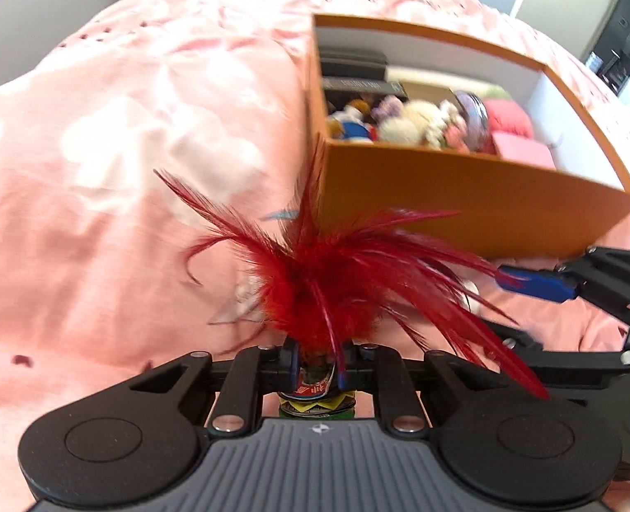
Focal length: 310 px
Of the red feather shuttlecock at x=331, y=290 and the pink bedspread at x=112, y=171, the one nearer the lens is the red feather shuttlecock.
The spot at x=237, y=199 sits 0.22 meters from the camera.
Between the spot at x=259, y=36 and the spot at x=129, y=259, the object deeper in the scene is the spot at x=259, y=36.
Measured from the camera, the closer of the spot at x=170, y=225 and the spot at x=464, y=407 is the spot at x=464, y=407.
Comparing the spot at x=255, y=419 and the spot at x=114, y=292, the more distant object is the spot at x=114, y=292.
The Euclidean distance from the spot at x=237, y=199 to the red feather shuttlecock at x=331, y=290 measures 0.14 meters.
